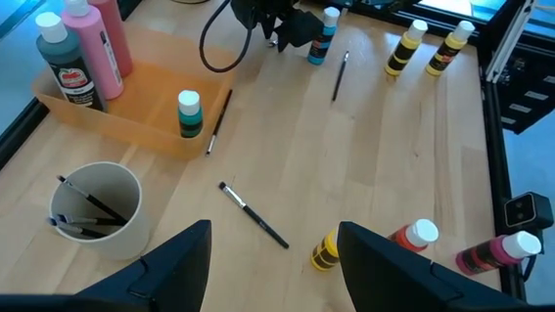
### Of the two sideways gaps around the thin dark paintbrush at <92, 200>, is the gap to the left border the smaller one?
yes

### To crop away whatever lies beyond the thin dark paintbrush, on the side opposite the white cap at <521, 244>, which edge of the image would you trim, right or left?
left

### If the cup were packed so it is in the same image column as the white cap at <521, 244>, would that mean pushing it left?
no

